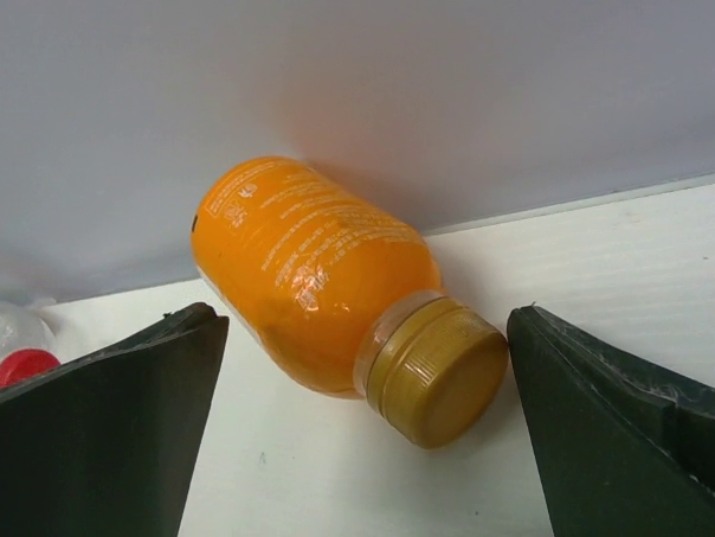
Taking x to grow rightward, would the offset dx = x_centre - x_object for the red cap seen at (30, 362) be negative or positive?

positive

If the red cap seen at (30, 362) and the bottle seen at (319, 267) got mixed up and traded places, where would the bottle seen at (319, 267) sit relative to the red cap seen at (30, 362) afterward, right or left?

left

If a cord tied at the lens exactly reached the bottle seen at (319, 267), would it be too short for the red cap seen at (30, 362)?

yes

